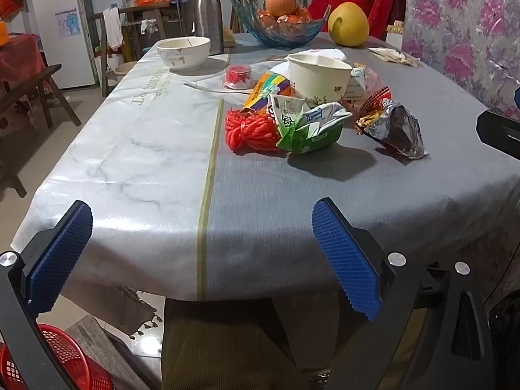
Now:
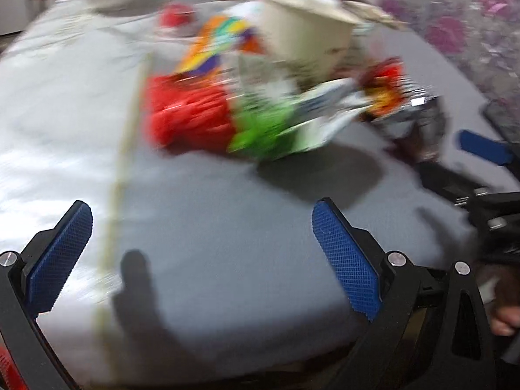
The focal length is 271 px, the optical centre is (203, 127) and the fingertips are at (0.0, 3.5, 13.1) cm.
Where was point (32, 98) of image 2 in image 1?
[141, 127]
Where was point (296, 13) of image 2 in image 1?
[311, 68]
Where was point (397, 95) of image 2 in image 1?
[381, 111]
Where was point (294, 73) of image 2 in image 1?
[313, 105]
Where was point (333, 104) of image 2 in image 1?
[327, 115]
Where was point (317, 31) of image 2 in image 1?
[324, 78]
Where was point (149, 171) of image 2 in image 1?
[227, 162]
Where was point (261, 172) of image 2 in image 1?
[294, 161]
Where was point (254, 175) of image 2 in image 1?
[289, 163]
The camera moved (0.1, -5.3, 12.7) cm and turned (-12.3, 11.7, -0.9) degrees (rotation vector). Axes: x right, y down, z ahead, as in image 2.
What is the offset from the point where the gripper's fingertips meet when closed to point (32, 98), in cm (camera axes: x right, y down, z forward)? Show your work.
Match in image 1: (141, 127)
Lens distortion: too large to triangulate
Depth ≈ 23.4 cm
Right of the camera ≈ -17.3 cm
Down from the camera ≈ -2.9 cm
Offset = (right, down, depth) - fingertips = (-17.3, -2.9, 23.4) - (0.0, 3.5, 13.1) = (-17.3, -6.4, 10.3) cm
Between the fingers? no
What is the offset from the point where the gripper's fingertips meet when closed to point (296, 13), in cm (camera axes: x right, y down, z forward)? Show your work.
Match in image 1: (311, 68)
Lens distortion: too large to triangulate
Depth ≈ 18.5 cm
Right of the camera ≈ 7.1 cm
Down from the camera ≈ -8.6 cm
Offset = (right, down, depth) - fingertips = (7.1, -8.6, 18.5) - (0.0, 3.5, 13.1) = (7.1, -12.1, 5.4) cm
Between the fingers? no
